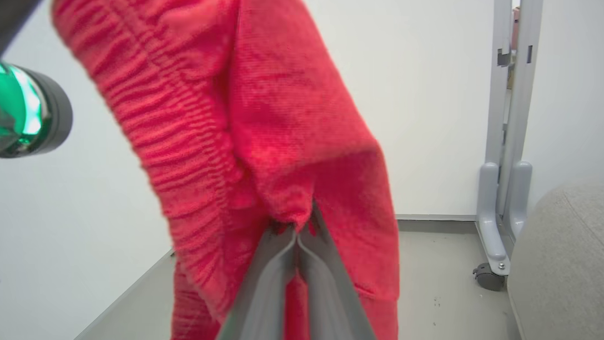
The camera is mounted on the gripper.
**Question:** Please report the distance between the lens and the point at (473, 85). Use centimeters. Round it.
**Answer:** 64 centimeters

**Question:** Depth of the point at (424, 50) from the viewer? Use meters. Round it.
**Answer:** 0.64 meters

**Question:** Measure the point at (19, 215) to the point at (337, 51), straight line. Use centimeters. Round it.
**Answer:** 84 centimeters

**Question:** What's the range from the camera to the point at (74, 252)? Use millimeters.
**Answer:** 642 millimeters

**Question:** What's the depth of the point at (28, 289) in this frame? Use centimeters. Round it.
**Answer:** 56 centimeters

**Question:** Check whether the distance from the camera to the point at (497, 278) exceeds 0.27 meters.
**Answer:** yep

